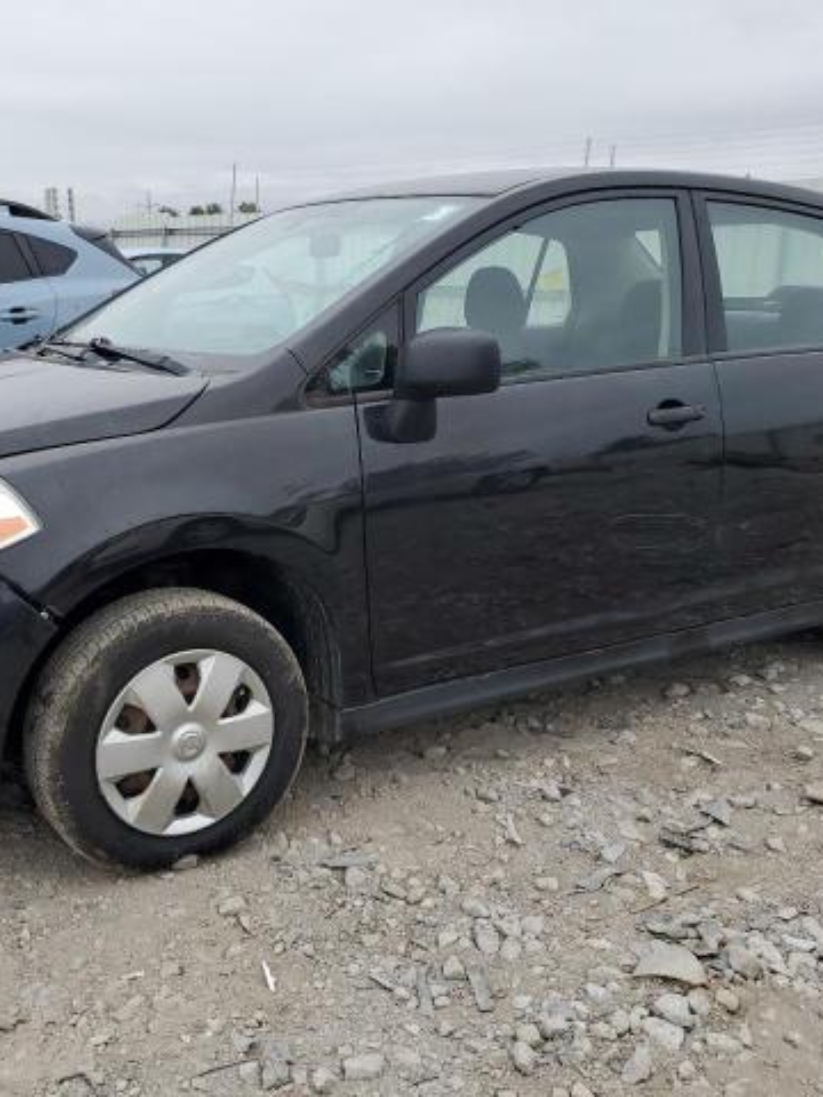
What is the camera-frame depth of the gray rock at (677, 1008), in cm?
225.8
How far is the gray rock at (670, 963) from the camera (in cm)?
238.7
